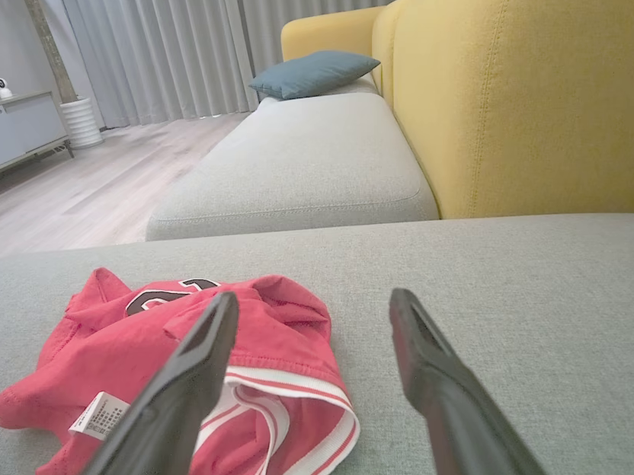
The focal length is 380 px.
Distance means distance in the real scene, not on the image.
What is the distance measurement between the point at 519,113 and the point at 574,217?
0.514 feet

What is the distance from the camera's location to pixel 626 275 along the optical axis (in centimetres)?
34.0

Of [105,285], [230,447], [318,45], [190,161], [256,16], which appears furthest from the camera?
[256,16]

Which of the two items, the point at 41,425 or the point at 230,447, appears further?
the point at 41,425

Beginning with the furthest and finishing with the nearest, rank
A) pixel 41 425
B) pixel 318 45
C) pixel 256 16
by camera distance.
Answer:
1. pixel 256 16
2. pixel 318 45
3. pixel 41 425

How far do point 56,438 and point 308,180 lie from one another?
565 millimetres

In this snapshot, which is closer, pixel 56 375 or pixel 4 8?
pixel 56 375

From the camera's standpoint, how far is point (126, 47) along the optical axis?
364.0cm

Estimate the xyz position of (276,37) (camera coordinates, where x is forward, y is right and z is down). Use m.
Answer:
(3.554, -0.373, -1.806)

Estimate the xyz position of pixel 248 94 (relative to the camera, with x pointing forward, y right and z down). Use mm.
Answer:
(3751, -663, -1374)

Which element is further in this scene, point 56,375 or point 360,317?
point 360,317

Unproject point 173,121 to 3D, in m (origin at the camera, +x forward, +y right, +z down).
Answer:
(3.890, -1.461, -1.174)

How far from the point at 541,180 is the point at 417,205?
19.4 cm

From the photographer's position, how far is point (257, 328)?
0.721 ft

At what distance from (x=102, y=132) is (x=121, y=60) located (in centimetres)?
73.9

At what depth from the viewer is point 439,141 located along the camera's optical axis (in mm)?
698

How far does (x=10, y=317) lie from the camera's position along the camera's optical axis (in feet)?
1.277

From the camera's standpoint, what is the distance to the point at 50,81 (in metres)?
3.125

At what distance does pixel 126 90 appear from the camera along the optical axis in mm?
3819

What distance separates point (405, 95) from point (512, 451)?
1185mm

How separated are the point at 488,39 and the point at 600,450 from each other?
0.495m

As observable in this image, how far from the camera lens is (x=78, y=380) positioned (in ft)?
0.807

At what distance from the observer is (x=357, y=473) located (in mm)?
208
